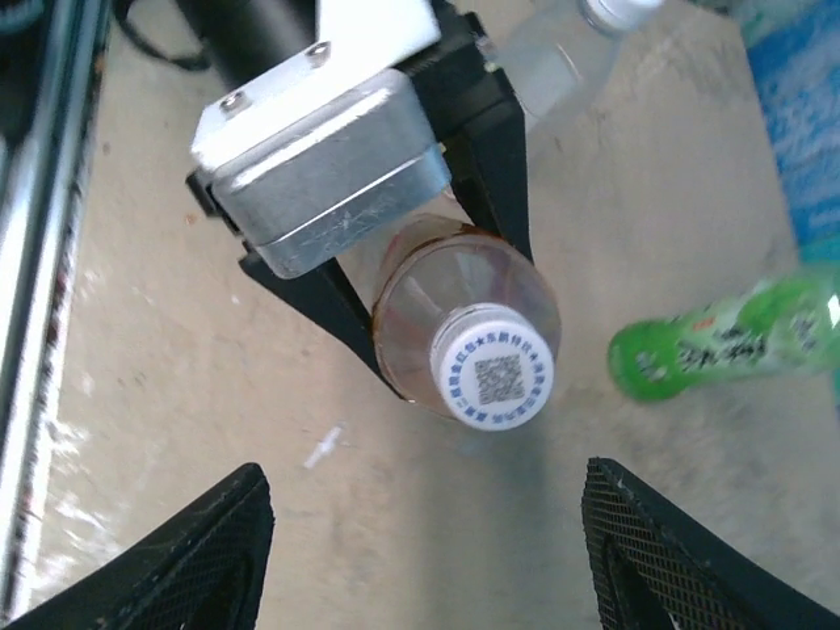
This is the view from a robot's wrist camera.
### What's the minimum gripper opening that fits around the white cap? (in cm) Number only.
3

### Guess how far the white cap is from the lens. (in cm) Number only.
13

